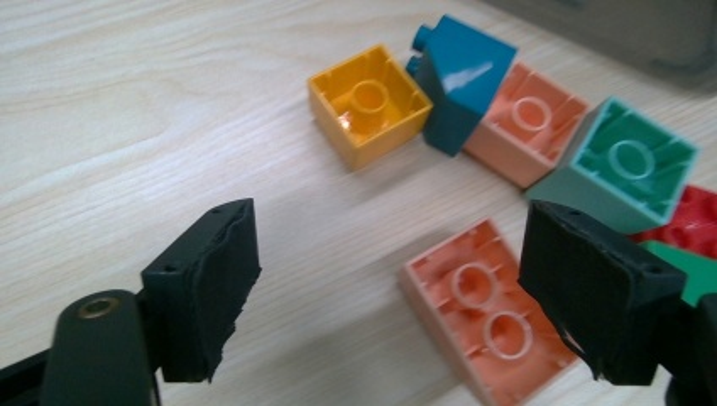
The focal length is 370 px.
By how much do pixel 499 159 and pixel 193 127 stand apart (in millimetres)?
118

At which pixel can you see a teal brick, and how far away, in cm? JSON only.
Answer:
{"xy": [460, 76], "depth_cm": 12.1}

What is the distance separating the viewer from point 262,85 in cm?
15.2

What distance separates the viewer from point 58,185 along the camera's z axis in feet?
0.440

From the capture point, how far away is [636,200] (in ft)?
0.377

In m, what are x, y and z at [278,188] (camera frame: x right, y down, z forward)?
(-0.030, -0.006, 0.138)

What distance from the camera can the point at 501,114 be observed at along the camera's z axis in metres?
0.132

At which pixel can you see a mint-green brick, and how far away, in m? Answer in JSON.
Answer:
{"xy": [629, 161], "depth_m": 0.119}

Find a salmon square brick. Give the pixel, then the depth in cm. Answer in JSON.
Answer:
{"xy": [528, 122], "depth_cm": 13.4}

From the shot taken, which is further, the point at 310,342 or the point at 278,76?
the point at 278,76

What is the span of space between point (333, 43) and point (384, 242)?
0.091 metres

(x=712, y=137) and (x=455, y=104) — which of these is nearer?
(x=455, y=104)

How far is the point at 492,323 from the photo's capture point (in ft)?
0.372

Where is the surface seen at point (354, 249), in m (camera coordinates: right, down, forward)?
(-0.001, 0.017, 0.132)

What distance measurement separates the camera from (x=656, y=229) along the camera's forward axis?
0.118 meters

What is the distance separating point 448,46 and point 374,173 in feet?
0.169

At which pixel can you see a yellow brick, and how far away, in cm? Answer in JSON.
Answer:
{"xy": [367, 102], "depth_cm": 13.3}

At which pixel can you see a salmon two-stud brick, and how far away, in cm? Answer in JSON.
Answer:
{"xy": [482, 308], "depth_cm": 11.4}

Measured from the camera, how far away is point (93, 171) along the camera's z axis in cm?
13.6

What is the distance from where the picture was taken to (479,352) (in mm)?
113
